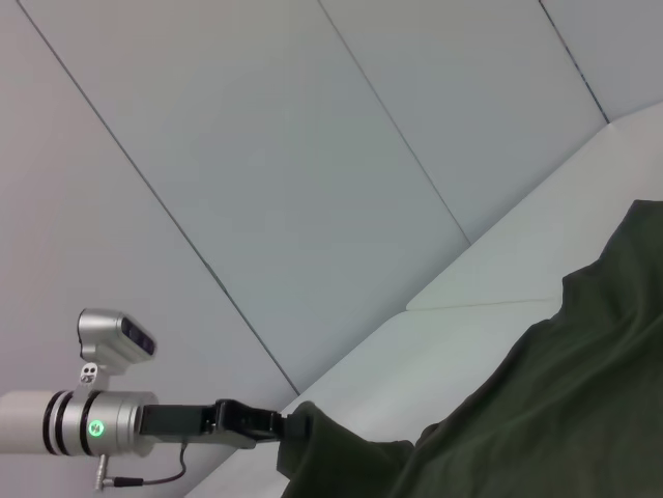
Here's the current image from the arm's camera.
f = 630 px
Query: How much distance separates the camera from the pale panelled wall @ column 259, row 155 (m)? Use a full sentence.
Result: From the viewpoint of this photo, the pale panelled wall @ column 259, row 155 is 0.95 meters away.
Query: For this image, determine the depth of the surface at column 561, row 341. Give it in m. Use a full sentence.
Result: In this image, the depth of the surface at column 561, row 341 is roughly 0.57 meters.
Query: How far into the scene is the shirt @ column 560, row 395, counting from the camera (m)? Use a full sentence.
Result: Measured from the camera, the shirt @ column 560, row 395 is 0.48 meters away.
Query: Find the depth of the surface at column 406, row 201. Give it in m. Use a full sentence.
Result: The surface at column 406, row 201 is at a depth of 1.04 meters.
